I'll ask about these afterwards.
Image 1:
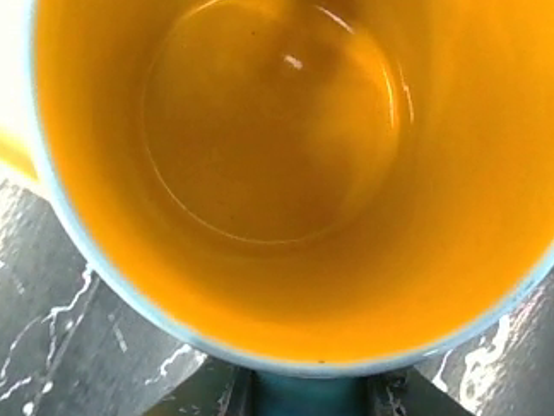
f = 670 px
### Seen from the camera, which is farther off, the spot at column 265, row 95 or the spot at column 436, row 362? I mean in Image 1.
The spot at column 436, row 362.

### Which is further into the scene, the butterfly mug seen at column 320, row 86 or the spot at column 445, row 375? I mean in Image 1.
The spot at column 445, row 375.

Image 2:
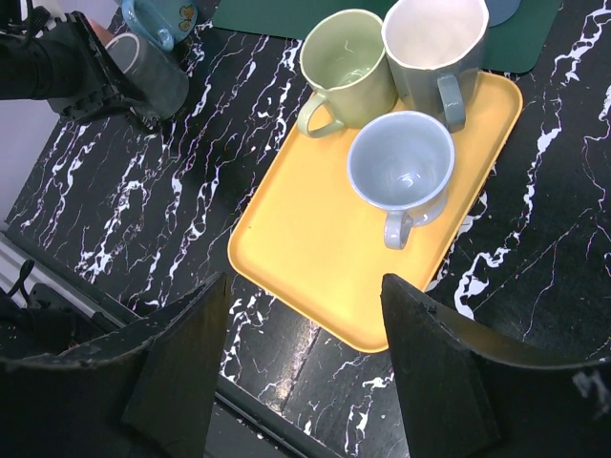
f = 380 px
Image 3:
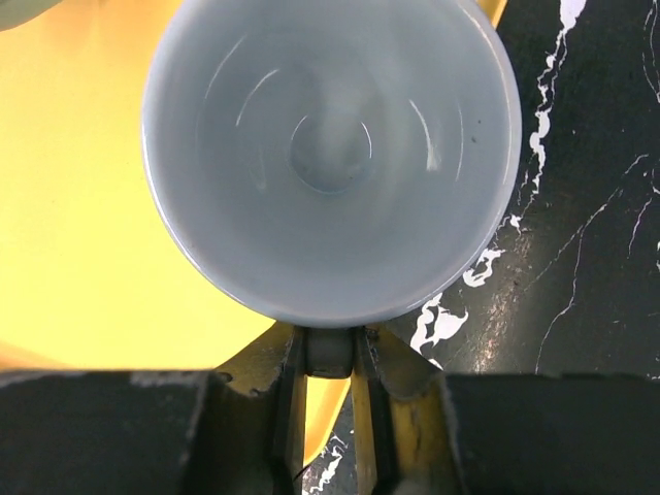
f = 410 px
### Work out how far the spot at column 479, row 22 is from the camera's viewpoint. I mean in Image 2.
11.2 in.

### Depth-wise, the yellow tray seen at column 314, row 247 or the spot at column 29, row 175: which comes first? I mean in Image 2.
The yellow tray seen at column 314, row 247.

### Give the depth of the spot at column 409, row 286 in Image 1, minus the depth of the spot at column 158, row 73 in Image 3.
1.2 in.

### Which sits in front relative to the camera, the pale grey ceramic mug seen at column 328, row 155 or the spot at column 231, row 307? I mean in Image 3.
The pale grey ceramic mug seen at column 328, row 155.

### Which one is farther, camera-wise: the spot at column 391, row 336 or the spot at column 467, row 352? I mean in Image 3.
The spot at column 467, row 352.

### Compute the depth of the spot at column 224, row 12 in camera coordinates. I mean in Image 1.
7.0 in.

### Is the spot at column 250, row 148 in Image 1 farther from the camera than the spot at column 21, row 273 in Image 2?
No.

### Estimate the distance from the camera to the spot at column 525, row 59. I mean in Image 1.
4.4 in.

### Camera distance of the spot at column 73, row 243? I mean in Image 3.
7.8 in.

